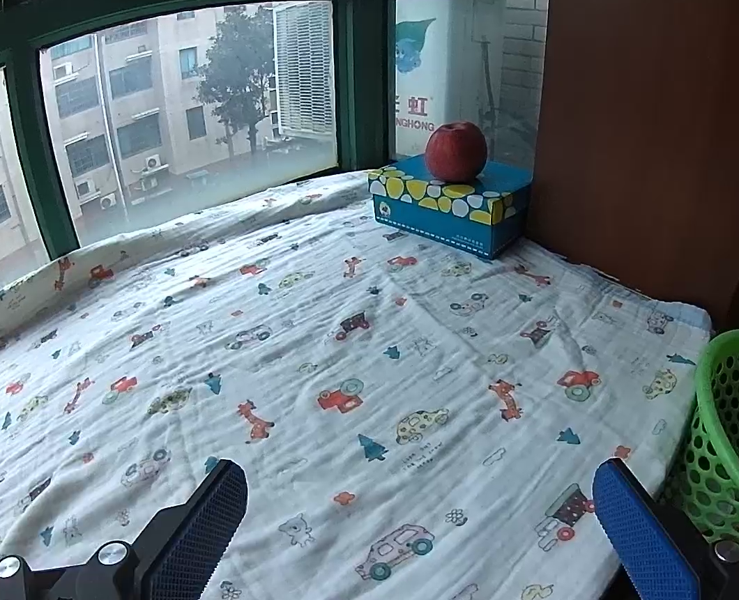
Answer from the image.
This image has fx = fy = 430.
Tell me: the blue tissue box located at x=452, y=208 or the patterned blanket located at x=314, y=371, which is nearer the camera?
the patterned blanket
Estimate how far from the lens the red apple located at x=455, y=152 is.
53.7 cm
Between the surface at x=634, y=91 and the surface at x=556, y=152, what's closest to the camera?
the surface at x=634, y=91
